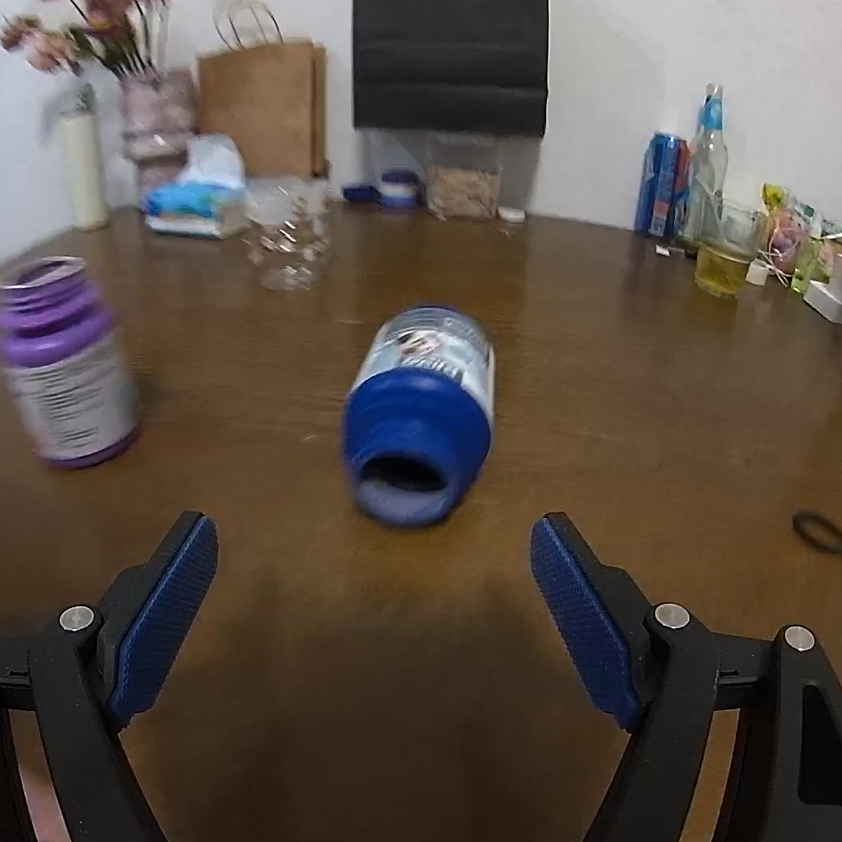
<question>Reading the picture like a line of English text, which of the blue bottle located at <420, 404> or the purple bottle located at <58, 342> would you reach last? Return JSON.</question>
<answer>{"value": "the blue bottle"}</answer>
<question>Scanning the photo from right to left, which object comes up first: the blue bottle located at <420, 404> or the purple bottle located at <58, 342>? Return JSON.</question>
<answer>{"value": "the blue bottle"}</answer>
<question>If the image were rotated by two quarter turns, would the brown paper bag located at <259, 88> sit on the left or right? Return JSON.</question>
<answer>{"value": "right"}</answer>
